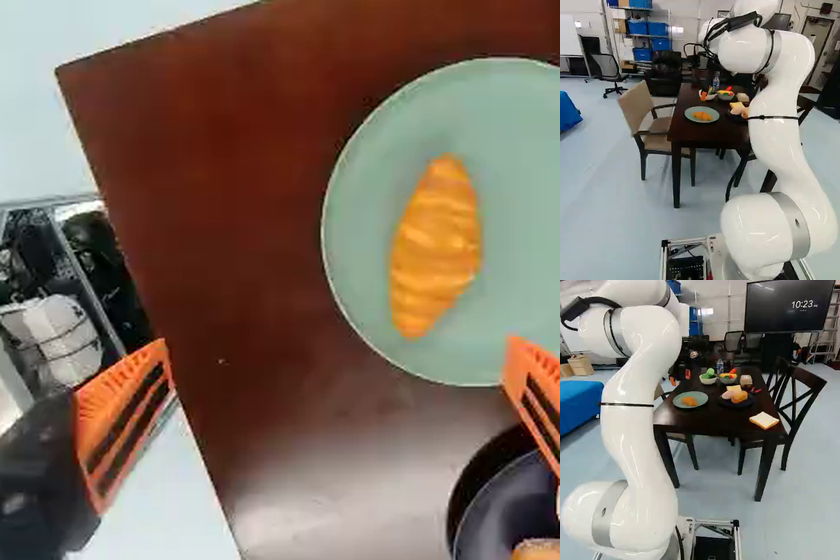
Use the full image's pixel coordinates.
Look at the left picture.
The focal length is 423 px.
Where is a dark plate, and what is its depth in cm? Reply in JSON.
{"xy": [480, 544], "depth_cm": 41.4}
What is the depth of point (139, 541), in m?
1.297
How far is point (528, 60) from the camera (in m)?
0.302
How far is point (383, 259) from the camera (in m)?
0.349
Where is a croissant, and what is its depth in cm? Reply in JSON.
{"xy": [437, 249], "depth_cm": 30.8}
